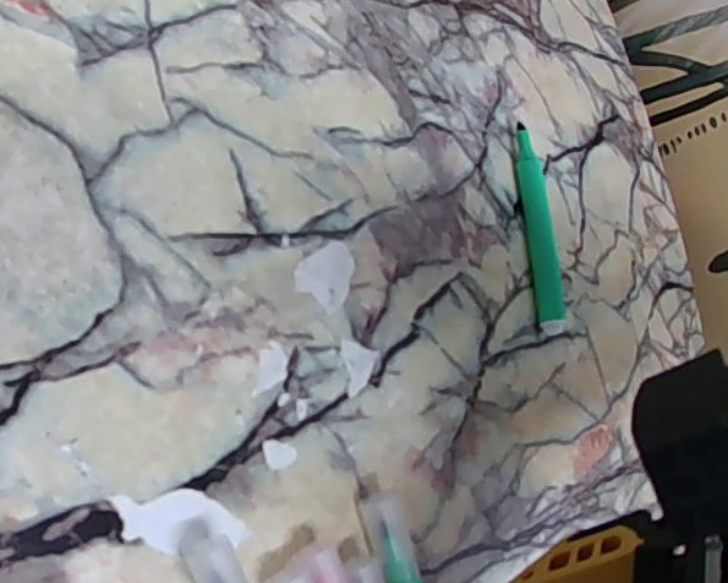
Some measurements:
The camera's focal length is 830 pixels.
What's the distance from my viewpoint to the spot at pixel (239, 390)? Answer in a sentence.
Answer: From where the picture was taken, the spot at pixel (239, 390) is about 0.269 meters away.
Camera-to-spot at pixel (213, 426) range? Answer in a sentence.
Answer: The spot at pixel (213, 426) sits 0.256 meters from the camera.
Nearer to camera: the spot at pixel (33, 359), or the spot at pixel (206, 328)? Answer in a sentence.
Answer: Of the two, the spot at pixel (33, 359) and the spot at pixel (206, 328), the one nearest the camera is the spot at pixel (33, 359).
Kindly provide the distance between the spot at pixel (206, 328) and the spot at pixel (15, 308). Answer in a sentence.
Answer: The real-world distance between the spot at pixel (206, 328) and the spot at pixel (15, 308) is approximately 0.068 meters.
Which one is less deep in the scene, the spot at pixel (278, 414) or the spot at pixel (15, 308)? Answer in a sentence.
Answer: Of the spot at pixel (278, 414) and the spot at pixel (15, 308), the one in front from the camera's view is the spot at pixel (15, 308).
